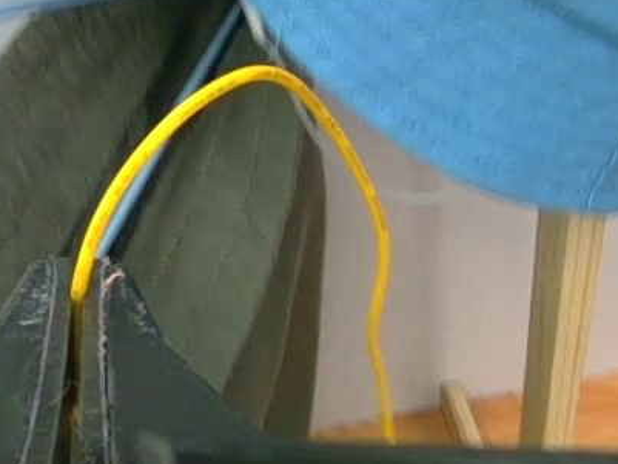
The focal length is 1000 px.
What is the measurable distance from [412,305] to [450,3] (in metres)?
0.388

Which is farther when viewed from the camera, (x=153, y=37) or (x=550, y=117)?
(x=153, y=37)

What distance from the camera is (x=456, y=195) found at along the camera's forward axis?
560 millimetres

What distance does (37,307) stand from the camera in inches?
4.58

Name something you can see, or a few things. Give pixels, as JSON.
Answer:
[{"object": "yellow cable", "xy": [244, 77]}]

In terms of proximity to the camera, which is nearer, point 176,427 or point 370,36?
point 176,427

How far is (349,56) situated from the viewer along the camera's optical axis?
26.2 centimetres

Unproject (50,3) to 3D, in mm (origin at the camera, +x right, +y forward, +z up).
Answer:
(-88, 329, 78)

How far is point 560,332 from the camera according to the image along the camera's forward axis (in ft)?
1.276

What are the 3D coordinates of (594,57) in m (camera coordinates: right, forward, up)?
(0.068, 0.267, 0.044)

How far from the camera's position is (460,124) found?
0.271 meters

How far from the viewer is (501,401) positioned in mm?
710

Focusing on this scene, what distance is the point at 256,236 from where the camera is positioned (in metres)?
0.356

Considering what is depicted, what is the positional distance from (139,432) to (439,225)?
0.501m

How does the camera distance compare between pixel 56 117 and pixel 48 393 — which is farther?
pixel 56 117

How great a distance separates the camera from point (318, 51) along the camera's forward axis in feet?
0.860

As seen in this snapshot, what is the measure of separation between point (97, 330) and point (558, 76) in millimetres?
185

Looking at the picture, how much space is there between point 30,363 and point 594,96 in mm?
207
